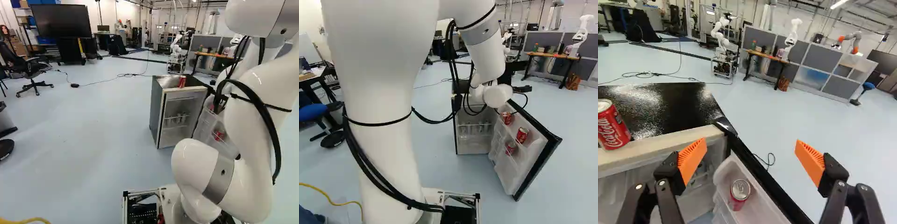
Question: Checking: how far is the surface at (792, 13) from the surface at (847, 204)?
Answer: They're about 8.44 m apart.

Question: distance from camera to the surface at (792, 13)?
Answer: The surface at (792, 13) sits about 5.92 m away.

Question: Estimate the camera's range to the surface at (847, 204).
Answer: Depth: 0.10 m.

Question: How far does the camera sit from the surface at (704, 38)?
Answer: 4.91 m or so.

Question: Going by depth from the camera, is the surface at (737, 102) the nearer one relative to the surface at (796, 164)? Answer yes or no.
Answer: no

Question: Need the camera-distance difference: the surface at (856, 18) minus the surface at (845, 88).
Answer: Just about 2.19 m.

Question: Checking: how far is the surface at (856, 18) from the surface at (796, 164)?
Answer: approx 8.25 m

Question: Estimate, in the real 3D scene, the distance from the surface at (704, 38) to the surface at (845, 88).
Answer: I'd say 5.75 m.

